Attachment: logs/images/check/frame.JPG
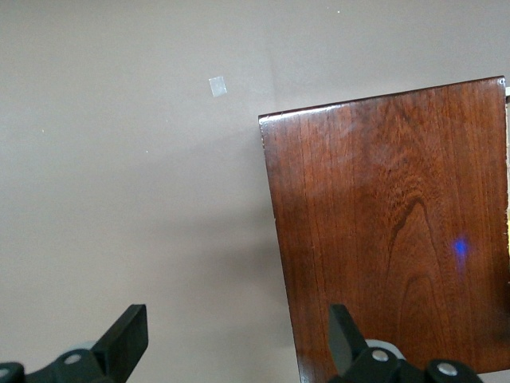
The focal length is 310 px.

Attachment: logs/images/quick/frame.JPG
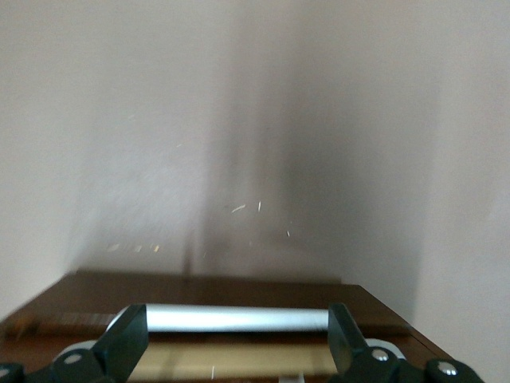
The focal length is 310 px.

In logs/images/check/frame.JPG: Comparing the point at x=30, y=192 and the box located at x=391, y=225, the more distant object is the point at x=30, y=192.
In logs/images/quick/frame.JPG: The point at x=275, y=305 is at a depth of twenty-six centimetres.
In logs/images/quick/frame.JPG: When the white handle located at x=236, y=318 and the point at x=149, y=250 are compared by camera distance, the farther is the point at x=149, y=250.
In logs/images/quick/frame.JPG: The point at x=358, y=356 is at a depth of eleven centimetres.
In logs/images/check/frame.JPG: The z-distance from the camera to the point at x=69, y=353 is eleven centimetres.
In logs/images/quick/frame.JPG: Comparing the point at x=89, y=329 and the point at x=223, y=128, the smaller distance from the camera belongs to the point at x=89, y=329.
